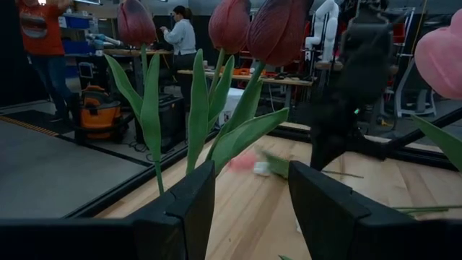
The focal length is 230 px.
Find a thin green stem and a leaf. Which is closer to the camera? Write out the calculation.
Thin green stem: pixel (143, 47), depth ≈ 22.7 cm
Leaf: pixel (198, 131), depth ≈ 18.4 cm
Comparison: 18.4 < 22.7
Closer to the camera: leaf
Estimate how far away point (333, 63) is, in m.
2.420
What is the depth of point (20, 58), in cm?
348.3
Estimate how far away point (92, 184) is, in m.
1.865
